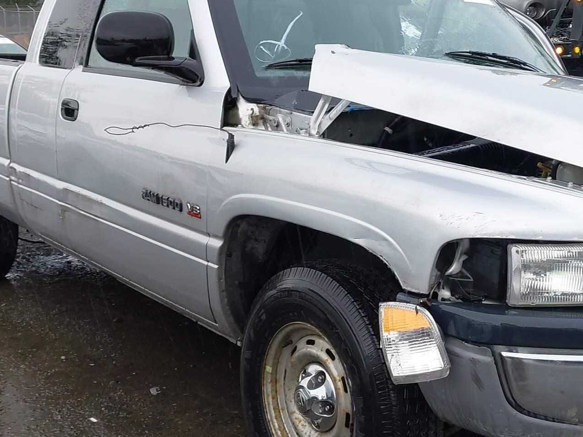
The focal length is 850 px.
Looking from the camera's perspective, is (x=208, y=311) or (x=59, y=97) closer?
(x=208, y=311)

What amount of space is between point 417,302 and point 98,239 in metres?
2.05

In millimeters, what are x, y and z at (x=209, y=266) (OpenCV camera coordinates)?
(-287, 171, 3126)

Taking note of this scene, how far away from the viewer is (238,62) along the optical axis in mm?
3178

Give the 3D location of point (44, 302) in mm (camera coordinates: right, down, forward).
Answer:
(-1434, 490, 5220)

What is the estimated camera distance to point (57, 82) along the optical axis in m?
4.27

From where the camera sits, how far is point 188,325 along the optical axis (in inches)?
186

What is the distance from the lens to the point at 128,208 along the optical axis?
143 inches

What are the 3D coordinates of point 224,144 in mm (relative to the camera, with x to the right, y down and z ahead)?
(-233, -263, 3047)

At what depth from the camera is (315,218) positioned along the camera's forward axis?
2593 mm

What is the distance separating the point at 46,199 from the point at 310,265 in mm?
2076

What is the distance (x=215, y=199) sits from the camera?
9.98 feet

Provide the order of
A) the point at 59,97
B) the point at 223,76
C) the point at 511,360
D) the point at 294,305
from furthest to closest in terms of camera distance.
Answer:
the point at 59,97
the point at 223,76
the point at 294,305
the point at 511,360

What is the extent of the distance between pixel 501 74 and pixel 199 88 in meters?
1.11

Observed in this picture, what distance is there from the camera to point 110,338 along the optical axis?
180 inches

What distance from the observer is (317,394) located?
269 cm

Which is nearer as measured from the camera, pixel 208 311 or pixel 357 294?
pixel 357 294

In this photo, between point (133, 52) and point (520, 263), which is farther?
point (133, 52)

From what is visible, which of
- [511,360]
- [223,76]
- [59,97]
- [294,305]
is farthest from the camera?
[59,97]

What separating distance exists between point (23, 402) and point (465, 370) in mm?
2288

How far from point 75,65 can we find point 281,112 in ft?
5.42

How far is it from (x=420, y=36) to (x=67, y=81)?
1.71 m

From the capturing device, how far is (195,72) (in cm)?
320
